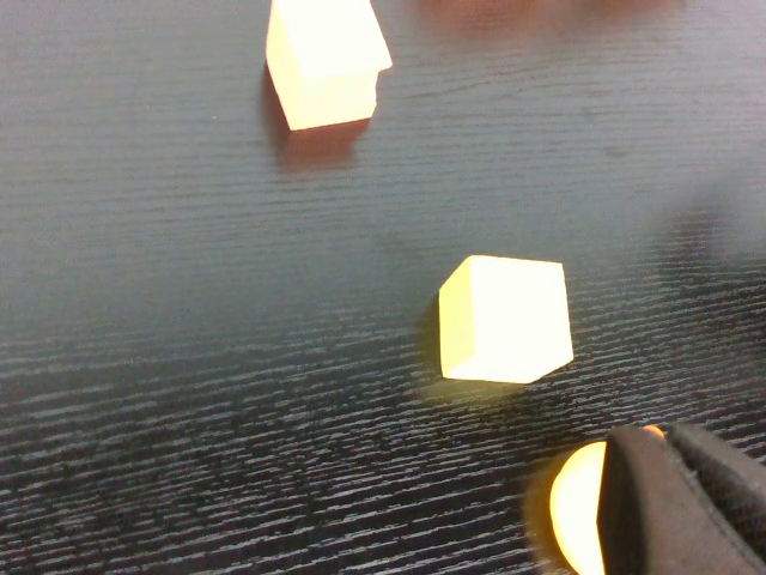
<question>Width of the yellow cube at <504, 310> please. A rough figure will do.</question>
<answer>0.05m</answer>
